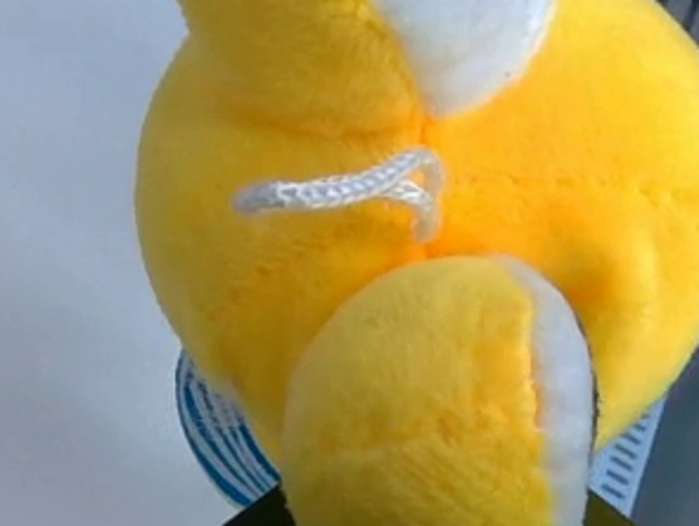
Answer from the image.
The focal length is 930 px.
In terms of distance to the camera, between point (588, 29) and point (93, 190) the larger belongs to point (93, 190).
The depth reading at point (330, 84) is 3.5 inches.
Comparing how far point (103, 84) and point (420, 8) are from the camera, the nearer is point (420, 8).
